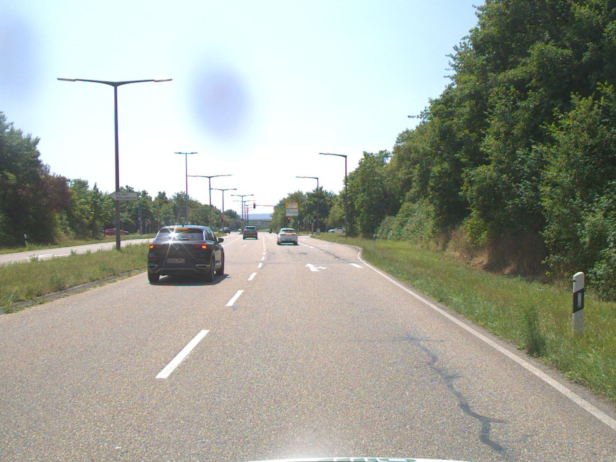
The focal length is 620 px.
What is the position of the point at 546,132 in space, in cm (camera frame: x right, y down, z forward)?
(717, -281, 1841)

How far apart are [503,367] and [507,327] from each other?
7.44ft

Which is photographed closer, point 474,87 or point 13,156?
point 474,87

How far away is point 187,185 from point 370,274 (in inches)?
1861

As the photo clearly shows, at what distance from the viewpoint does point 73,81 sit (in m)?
33.4

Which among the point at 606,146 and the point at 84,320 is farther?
the point at 606,146

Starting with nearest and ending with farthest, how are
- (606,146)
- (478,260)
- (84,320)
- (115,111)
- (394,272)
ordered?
(84,320) → (606,146) → (394,272) → (478,260) → (115,111)

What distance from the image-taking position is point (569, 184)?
60.0 ft

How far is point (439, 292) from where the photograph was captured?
12.7 metres

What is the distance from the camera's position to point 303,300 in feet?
42.5

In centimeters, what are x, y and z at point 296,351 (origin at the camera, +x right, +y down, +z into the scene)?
(-14, 142, 771)

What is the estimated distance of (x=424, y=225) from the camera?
49556 mm

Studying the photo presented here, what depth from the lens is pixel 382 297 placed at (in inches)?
528

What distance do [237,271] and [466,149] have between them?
9.15m

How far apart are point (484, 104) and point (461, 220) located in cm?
1507

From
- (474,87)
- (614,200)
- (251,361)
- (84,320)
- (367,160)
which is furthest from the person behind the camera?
(367,160)

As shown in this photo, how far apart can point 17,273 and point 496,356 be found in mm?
14883

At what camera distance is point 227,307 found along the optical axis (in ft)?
38.7

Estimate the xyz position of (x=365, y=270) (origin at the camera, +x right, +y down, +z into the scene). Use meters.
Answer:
(2.06, 1.33, 22.09)

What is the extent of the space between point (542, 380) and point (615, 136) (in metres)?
12.9

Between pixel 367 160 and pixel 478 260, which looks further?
pixel 367 160

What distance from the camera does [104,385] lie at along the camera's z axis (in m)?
6.17

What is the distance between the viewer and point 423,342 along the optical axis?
823 cm
